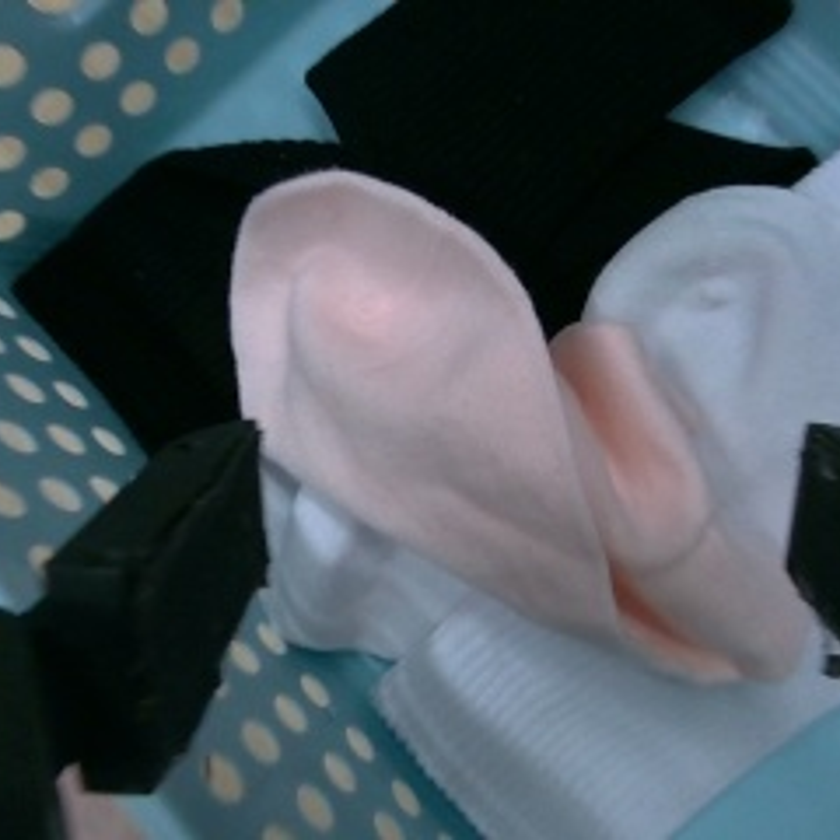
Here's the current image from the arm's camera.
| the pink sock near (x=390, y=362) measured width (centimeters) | 5.4 |
